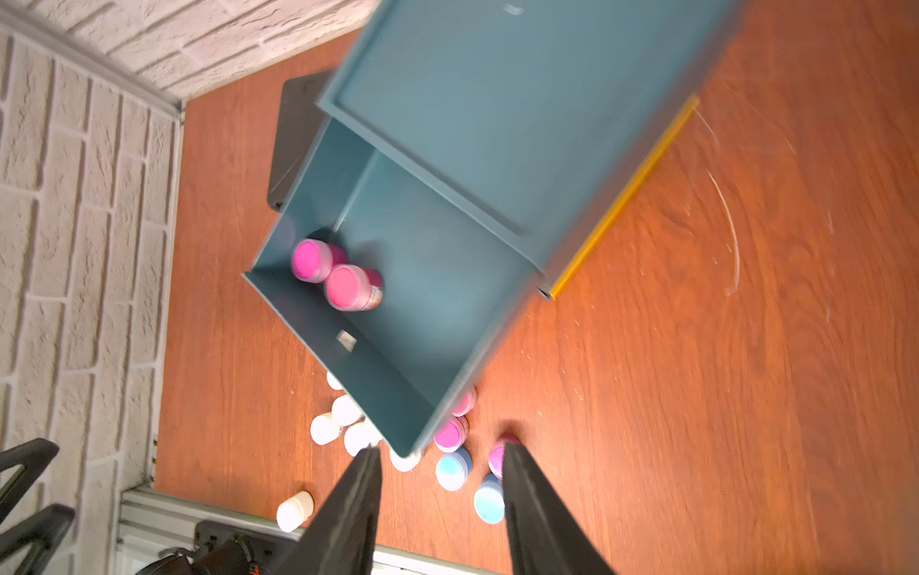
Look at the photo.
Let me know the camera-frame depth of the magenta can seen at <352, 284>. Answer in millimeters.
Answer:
249
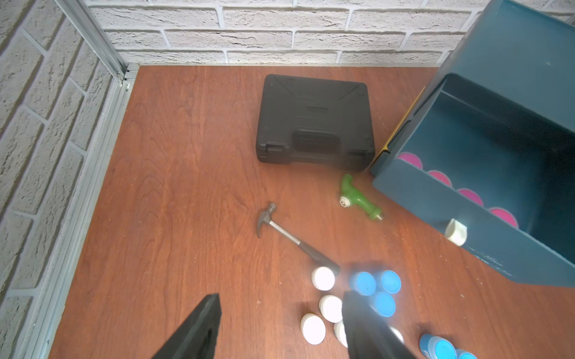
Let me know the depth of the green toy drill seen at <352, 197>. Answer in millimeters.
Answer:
394
